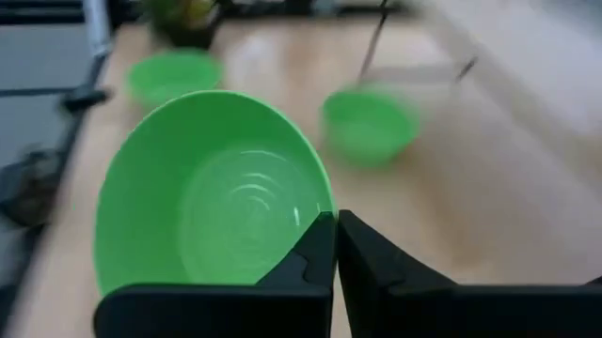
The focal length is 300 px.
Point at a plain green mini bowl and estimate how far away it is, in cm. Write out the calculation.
Position in the image: (181, 71)
Opposite edges: (130, 89), (216, 61)
Span in the image = √((216 - 130)² + (89 - 61)²) = 90 px
True span ≈ 12.6 cm
Distance = focal length × true span / span in the image = 300 × 12.6 / 90 = 42.0 cm
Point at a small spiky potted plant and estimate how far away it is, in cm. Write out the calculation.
Position in the image: (184, 19)
Opposite edges: (151, 24), (217, 24)
Span in the image = 217 - 151 = 66 px
True span ≈ 10.3 cm
Distance = focal length × true span / span in the image = 300 × 10.3 / 66 = 46.8 cm
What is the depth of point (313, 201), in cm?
13.6
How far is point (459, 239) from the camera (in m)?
0.309
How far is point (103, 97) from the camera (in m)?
0.401
